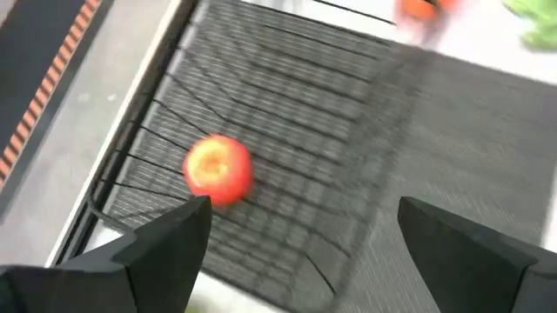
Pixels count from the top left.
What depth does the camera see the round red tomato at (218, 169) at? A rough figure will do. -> 28 centimeters
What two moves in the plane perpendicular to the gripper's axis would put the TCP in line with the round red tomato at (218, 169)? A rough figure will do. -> 7 centimeters left and 5 centimeters down
